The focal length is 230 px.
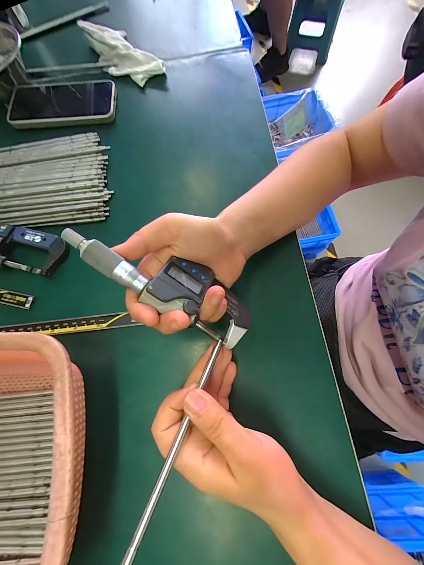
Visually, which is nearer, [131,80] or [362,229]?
[131,80]

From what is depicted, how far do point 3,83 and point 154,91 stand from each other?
20.9 centimetres

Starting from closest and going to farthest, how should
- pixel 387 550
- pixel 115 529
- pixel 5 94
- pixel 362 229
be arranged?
pixel 387 550
pixel 115 529
pixel 5 94
pixel 362 229

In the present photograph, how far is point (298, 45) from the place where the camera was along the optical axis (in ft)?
4.799

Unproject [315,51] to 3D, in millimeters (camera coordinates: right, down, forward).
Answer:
(643, -1434, 1482)

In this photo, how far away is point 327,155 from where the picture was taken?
256 millimetres

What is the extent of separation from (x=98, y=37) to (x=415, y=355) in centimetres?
58.4

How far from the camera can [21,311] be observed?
0.252 m

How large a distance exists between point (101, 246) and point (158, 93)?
0.311 m

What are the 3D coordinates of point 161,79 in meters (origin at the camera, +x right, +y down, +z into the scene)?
(-0.075, -0.301, 0.347)

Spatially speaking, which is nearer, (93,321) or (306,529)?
(306,529)

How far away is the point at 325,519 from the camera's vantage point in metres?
0.149

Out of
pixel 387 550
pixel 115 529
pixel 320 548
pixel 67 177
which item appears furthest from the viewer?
pixel 67 177

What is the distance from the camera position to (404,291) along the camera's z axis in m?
0.213

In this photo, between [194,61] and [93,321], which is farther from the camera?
[194,61]

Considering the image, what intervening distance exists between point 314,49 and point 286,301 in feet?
6.448

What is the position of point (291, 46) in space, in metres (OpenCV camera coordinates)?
(0.512, -1.528, 1.541)

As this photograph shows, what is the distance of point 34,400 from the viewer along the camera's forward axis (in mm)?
214

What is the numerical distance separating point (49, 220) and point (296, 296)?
1.043 feet

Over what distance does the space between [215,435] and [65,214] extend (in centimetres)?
29.3

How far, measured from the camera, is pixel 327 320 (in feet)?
1.093

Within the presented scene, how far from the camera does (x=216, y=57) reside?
0.367 m

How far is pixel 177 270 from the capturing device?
184 millimetres
